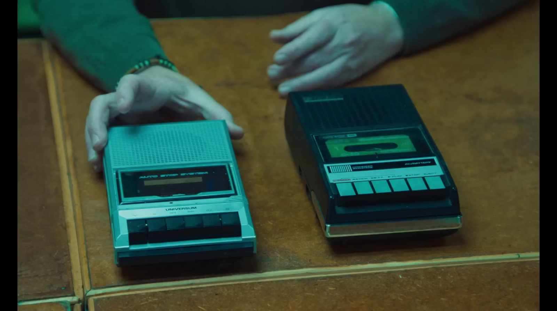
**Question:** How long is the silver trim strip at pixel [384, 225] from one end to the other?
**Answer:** Roughly 134 millimetres at its longest.

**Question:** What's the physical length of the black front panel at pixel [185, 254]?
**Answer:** It measures roughly 123 millimetres.

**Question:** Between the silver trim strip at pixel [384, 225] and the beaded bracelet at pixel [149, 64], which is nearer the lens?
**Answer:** the silver trim strip

